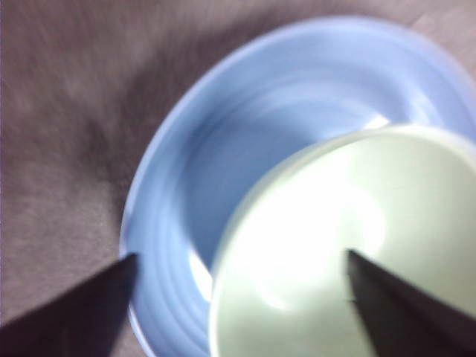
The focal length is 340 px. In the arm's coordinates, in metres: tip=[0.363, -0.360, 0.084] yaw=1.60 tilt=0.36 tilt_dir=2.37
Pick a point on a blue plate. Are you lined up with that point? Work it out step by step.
Blue plate: at (314, 81)
Spot straight below the gripper: (220, 226)
Error right in the image ≈ 0.047 m
Error up in the image ≈ 0.073 m
Image right, in the arm's axes = (cos(yaw), sin(yaw)) = (cos(1.60), sin(1.60)) = (-0.029, 1.000)
Image up, in the arm's axes = (-sin(yaw), cos(yaw)) = (-1.000, -0.029)
Move = error right × image right + error up × image up = 0.047 × (-0.029, 1.000) + 0.073 × (-1.000, -0.029) = (-0.074, 0.045) m
New position = tip + move = (0.363, -0.360) + (-0.074, 0.045) = (0.289, -0.315) m
Length of the move = √((-0.074)² + 0.045²) = 0.087 m
Lined up (within 0.02 m)? 0.087 ≥ 0.02, so no
